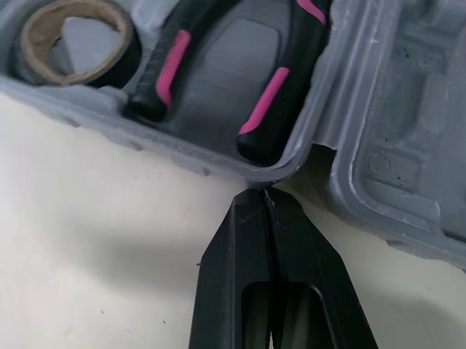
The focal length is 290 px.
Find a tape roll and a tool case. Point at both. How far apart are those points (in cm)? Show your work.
Tape roll: pixel (39, 33), depth ≈ 9.9 cm
Tool case: pixel (382, 113), depth ≈ 9.7 cm
Gap in the image plane ≈ 12.3 cm
Depth gap = 9.9 - 9.7 = 0.2 cm
Straight-line distance = √(gap in the image plane² + depth gap²) = √(12.3² + 0.2²) = 12.3 cm
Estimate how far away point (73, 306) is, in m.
0.09
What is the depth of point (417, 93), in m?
0.10
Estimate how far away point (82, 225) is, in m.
0.09
